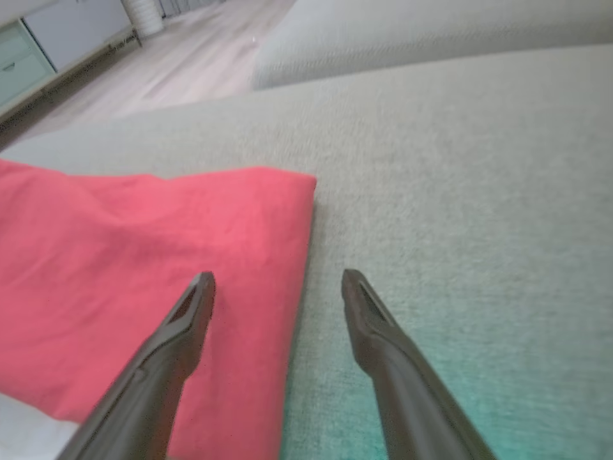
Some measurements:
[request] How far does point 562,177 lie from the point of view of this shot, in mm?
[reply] 152 millimeters
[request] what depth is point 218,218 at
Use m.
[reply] 0.132 meters
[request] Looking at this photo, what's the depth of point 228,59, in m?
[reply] 1.786 meters
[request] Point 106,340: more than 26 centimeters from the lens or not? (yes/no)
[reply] no
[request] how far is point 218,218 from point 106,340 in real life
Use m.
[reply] 0.064 meters
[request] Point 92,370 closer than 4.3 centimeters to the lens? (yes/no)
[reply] no
